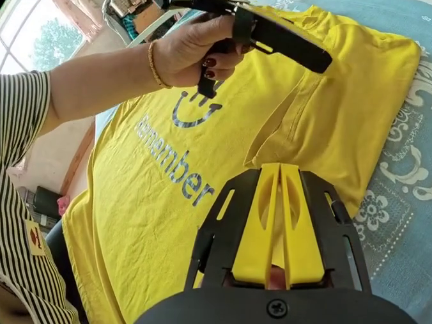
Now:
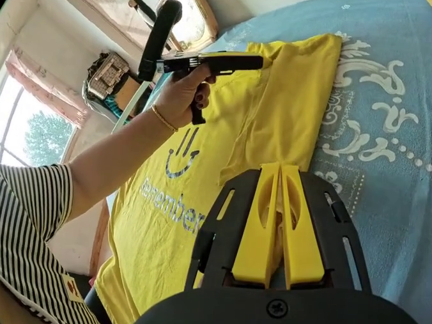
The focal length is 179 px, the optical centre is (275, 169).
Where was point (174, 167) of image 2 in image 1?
[185, 115]
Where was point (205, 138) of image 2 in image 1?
[233, 94]
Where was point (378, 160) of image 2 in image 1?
[429, 202]
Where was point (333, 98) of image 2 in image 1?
[401, 113]
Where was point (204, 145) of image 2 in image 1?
[231, 101]
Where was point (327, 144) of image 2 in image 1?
[386, 163]
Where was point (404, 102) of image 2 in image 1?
out of view
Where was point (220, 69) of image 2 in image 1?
moved
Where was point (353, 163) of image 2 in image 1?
[406, 196]
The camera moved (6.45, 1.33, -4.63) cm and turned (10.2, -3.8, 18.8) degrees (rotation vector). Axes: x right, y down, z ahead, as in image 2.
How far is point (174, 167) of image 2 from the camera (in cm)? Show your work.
Same point in image 1: (185, 115)
Lens distortion: too large to triangulate
Estimated depth ≈ 37.1 cm
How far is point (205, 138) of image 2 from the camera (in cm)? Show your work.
Same point in image 1: (233, 94)
Lens distortion: too large to triangulate
Estimated depth ≈ 34.9 cm
